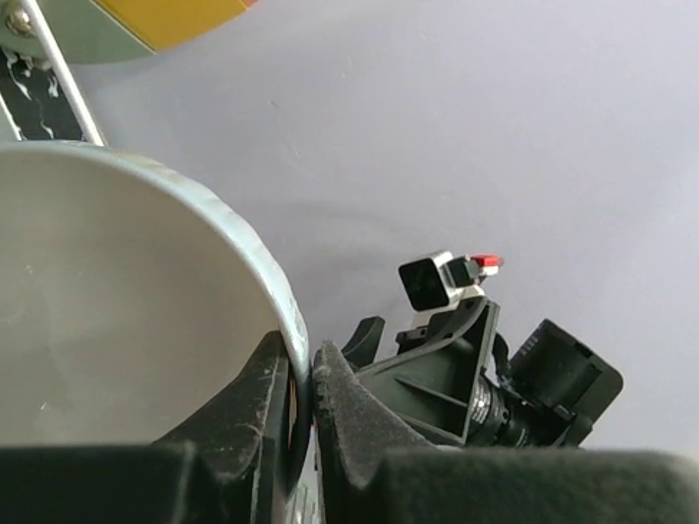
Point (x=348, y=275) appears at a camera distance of 0.609 meters.
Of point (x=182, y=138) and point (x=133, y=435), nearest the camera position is point (x=133, y=435).
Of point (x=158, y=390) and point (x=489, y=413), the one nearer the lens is point (x=158, y=390).
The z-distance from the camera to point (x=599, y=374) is 0.420 meters.
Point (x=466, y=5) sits 0.526 meters from the camera.
